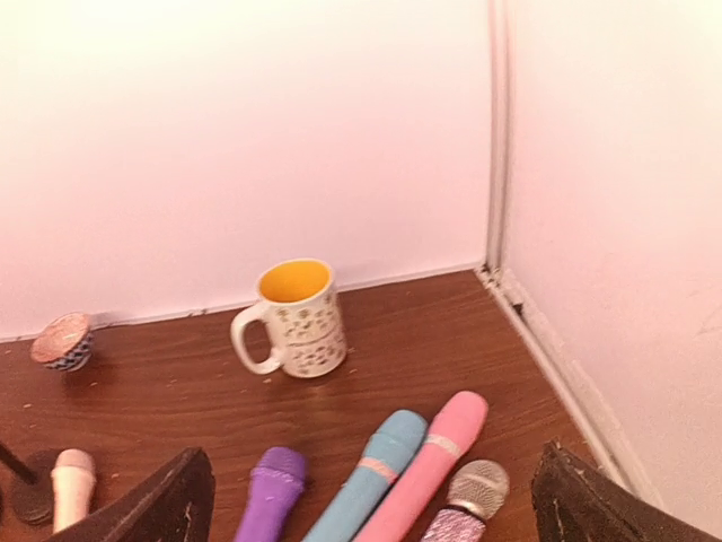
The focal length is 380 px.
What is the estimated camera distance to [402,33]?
0.445m

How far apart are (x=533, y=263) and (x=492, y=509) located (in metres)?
0.377

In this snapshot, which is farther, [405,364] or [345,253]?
[345,253]

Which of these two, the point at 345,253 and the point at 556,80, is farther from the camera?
the point at 345,253

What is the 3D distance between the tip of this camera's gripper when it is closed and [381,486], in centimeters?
24.1

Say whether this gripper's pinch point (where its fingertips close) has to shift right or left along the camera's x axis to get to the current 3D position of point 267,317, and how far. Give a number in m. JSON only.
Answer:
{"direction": "left", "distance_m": 0.107}

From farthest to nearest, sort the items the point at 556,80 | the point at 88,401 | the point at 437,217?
the point at 437,217 → the point at 88,401 → the point at 556,80

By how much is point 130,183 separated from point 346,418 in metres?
0.448

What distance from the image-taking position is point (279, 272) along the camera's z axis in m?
0.442

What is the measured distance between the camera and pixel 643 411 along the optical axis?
1.024 feet

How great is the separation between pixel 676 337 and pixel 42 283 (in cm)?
92.3

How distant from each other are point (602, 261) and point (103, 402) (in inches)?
25.92

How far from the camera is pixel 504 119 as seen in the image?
503 millimetres

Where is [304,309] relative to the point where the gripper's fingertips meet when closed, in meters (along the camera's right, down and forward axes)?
(-0.065, -0.012, 0.294)

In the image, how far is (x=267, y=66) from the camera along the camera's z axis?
1.452 ft

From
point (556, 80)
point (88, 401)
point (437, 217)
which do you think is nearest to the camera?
point (556, 80)

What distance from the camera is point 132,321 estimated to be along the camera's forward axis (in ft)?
1.949

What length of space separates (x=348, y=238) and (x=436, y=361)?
238mm

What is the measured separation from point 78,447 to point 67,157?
1.365ft

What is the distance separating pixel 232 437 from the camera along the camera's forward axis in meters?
0.378

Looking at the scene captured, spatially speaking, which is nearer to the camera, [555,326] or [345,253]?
[555,326]

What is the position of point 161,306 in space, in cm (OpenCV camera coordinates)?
(-35.3, 6.6, 59.5)

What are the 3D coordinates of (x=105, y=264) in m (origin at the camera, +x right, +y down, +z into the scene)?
(-0.438, -0.006, 0.540)

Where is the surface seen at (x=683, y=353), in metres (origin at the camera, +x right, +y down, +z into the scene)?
(0.288, 0.078, 0.259)

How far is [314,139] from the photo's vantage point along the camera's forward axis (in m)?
0.504

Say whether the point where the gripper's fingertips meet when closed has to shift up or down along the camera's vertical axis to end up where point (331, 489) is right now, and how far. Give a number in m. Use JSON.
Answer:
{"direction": "down", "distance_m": 0.155}

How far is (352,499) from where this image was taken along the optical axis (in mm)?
283
